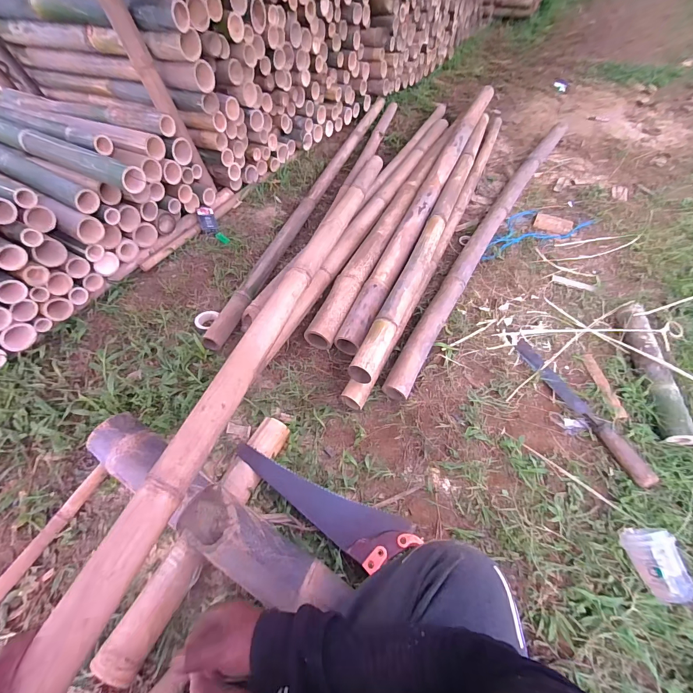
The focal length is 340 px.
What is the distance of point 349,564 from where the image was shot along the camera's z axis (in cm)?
66.0

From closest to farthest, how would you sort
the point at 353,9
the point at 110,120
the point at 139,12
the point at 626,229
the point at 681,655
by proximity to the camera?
1. the point at 681,655
2. the point at 139,12
3. the point at 110,120
4. the point at 626,229
5. the point at 353,9

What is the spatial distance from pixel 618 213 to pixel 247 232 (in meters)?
1.521

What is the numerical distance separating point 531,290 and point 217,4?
1325mm

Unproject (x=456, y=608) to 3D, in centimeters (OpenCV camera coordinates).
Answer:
(13.1, 31.4, 40.4)

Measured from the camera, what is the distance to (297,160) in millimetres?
1643

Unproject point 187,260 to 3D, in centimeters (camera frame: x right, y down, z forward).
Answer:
(-59.0, -31.8, 125.0)

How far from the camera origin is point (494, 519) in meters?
0.714

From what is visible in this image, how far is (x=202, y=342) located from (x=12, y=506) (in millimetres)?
524

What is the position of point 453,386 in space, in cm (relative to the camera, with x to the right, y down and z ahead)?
(28.9, 10.9, 90.8)

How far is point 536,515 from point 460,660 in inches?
20.68

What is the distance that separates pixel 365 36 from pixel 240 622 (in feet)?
7.715

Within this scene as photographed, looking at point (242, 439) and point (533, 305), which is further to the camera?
point (533, 305)

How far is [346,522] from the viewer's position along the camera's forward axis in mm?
675

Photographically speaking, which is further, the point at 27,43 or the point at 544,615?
the point at 27,43

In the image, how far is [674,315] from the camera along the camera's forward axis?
1.058 meters

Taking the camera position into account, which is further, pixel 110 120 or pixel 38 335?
pixel 110 120

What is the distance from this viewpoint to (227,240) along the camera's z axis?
1316mm

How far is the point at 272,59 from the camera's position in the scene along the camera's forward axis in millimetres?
1270

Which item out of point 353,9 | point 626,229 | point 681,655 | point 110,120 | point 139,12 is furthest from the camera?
point 353,9

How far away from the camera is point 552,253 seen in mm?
1254

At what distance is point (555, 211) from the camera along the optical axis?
1410 mm

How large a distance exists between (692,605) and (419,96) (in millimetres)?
2641
